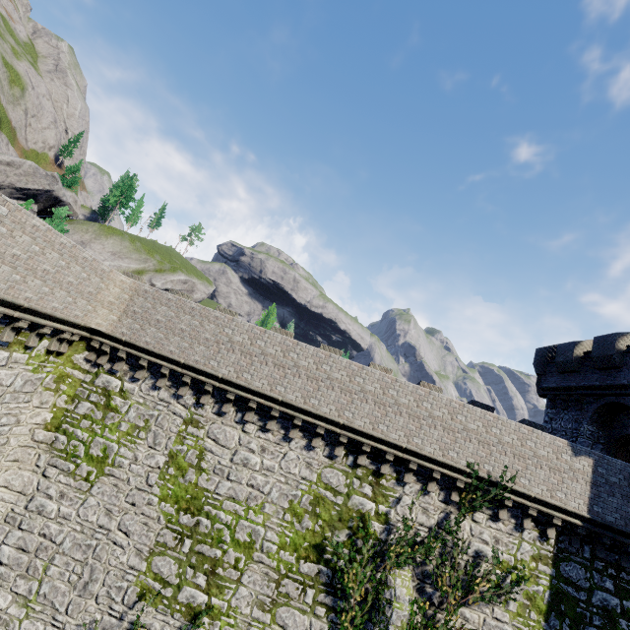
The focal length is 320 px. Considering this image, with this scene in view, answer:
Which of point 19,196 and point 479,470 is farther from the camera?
point 19,196

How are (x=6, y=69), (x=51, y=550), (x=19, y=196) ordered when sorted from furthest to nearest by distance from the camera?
(x=6, y=69) > (x=19, y=196) > (x=51, y=550)

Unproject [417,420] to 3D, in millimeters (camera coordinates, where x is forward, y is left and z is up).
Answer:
(13094, -4276, -4399)

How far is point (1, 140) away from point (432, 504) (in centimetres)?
7911

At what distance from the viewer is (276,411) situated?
1309 centimetres

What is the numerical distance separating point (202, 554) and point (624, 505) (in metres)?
16.8

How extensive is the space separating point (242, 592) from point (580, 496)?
1372 centimetres

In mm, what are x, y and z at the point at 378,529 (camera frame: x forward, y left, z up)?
(12477, -2515, -8480)

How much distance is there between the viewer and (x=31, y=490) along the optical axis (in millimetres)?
12297

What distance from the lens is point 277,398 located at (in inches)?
513

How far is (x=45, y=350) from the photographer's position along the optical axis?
12.1 meters

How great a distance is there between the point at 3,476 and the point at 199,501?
293 inches

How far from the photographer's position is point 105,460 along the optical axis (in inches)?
499

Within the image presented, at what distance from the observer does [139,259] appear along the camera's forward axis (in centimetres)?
5075

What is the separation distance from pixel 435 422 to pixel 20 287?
15.5 metres

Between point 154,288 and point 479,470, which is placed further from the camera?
point 154,288

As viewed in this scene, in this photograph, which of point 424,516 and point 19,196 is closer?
point 424,516

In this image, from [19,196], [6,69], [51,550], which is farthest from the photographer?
[6,69]

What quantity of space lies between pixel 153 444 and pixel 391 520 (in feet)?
33.2

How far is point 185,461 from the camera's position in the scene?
12789mm

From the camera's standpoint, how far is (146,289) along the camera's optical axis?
14.0 metres

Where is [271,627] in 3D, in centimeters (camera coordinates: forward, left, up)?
(1153, 160, -1144)

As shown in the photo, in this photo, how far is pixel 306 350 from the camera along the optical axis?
1362 centimetres
